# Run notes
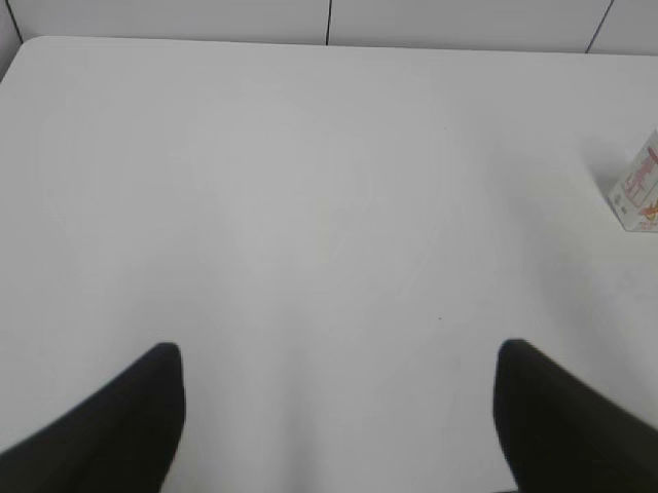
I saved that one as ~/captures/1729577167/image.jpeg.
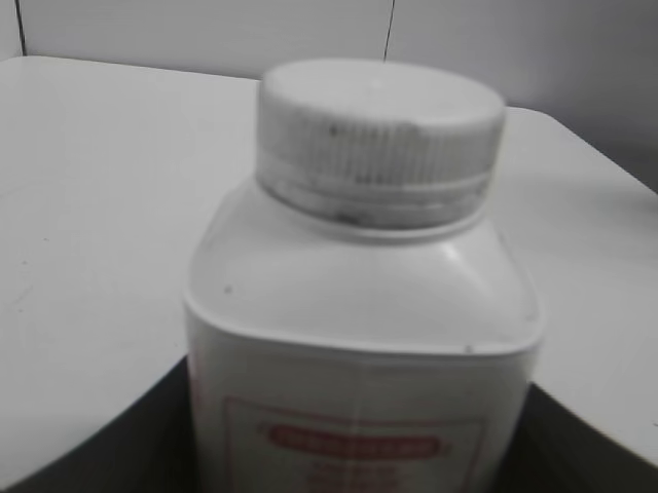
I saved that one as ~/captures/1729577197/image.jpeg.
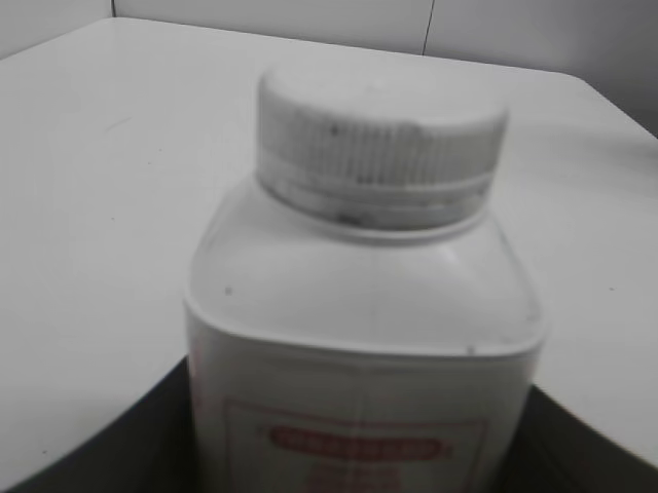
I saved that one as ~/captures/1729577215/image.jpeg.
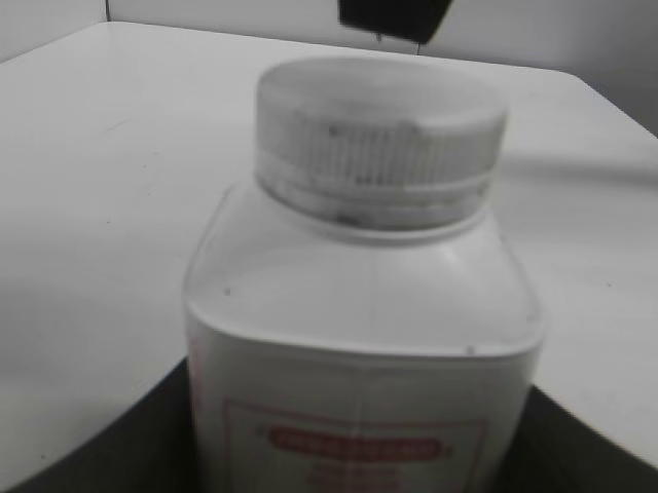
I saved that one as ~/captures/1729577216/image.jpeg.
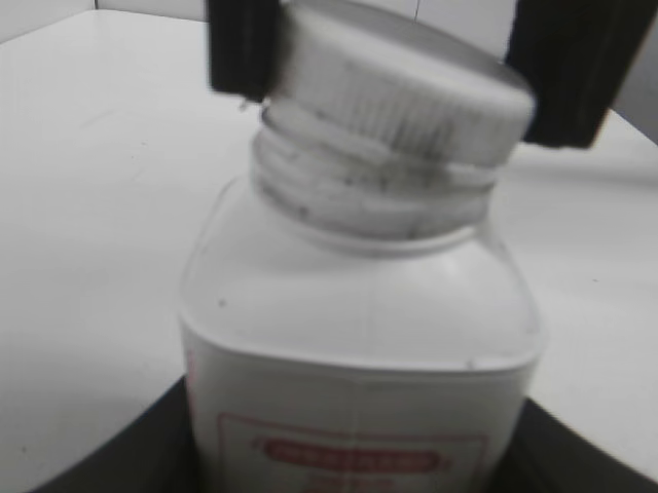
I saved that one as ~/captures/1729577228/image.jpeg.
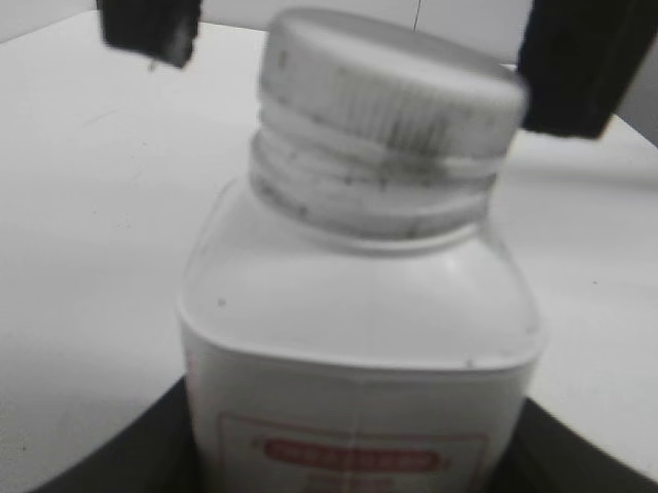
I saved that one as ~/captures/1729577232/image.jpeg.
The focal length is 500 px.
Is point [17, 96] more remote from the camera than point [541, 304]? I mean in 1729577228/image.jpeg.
yes
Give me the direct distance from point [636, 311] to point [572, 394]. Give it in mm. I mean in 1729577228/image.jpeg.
approximately 75 millimeters
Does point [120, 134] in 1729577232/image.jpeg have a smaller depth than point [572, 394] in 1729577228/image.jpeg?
no
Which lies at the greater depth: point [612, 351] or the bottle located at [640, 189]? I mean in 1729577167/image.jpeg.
the bottle located at [640, 189]
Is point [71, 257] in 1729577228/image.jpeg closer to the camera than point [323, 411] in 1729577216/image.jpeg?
no
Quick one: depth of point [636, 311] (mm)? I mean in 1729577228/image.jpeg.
approximately 239 millimeters
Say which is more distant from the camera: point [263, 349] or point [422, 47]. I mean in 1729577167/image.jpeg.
point [422, 47]
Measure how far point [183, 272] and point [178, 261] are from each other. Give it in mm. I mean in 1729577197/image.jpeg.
approximately 10 millimeters
